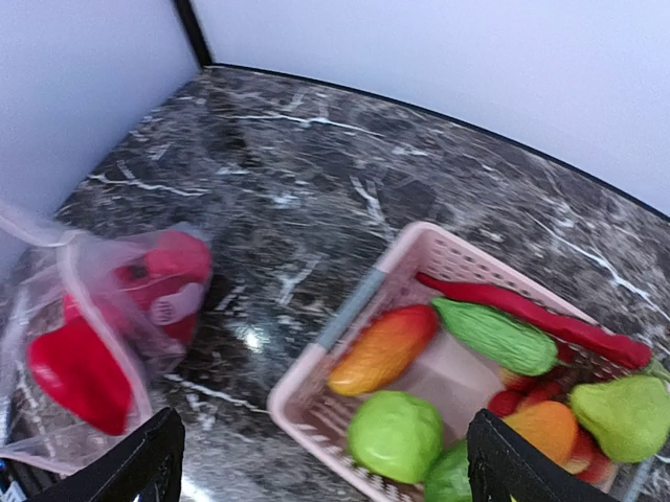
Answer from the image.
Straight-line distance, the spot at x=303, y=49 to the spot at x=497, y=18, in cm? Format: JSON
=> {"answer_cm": 34.5}
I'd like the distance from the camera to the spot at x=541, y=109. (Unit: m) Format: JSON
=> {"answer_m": 0.413}
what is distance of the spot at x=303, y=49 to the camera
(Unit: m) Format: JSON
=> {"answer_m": 0.571}
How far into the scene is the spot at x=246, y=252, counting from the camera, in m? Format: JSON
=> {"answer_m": 0.418}
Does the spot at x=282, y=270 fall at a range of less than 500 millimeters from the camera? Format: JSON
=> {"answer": true}
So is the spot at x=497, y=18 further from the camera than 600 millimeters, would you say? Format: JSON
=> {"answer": false}
